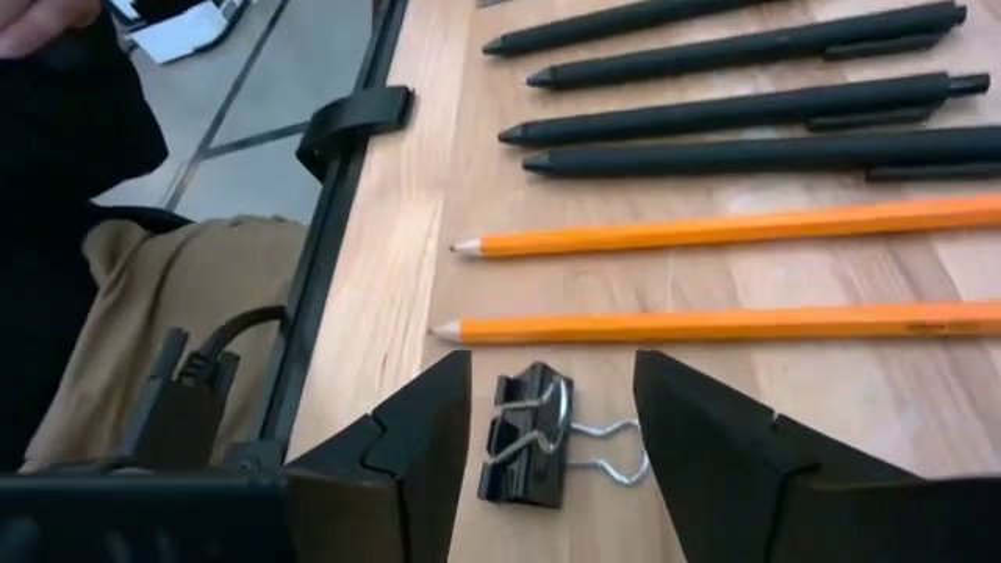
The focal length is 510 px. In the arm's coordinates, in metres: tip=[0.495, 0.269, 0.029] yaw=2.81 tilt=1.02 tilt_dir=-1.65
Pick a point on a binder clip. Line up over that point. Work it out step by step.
Binder clip: at (532, 435)
Spot straight below the gripper: (587, 418)
Offset right in the picture ≈ -0.011 m
Offset up in the picture ≈ -0.007 m
Picture right, in the arm's axes = (cos(yaw), sin(yaw)) = (cos(2.81), sin(2.81)) = (-0.946, 0.326)
Picture up, in the arm's axes = (-sin(yaw), cos(yaw)) = (-0.326, -0.946)
Move = offset right · picture right + offset up · picture up = -0.011 · (-0.946, 0.326) + (-0.007) · (-0.326, -0.946) = (0.013, 0.003) m
Goal = tip + move = (0.495, 0.269) + (0.013, 0.003) = (0.508, 0.272) m
Length of the move = √(0.013² + 0.003²) = 0.013 m
Lined up to begin with (within 0.02 m)? 0.013 < 0.02, so yes
